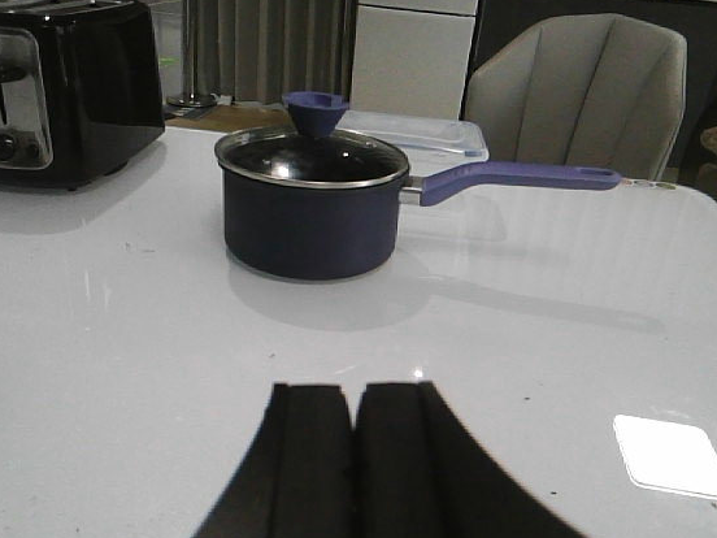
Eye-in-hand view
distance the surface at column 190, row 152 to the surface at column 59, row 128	21.0 centimetres.
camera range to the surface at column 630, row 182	88.2 centimetres.
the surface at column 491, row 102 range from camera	154.9 centimetres.
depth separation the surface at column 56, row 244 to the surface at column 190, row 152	25.9 centimetres.
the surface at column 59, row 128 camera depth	62.7 centimetres.
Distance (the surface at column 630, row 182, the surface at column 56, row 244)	71.8 centimetres.
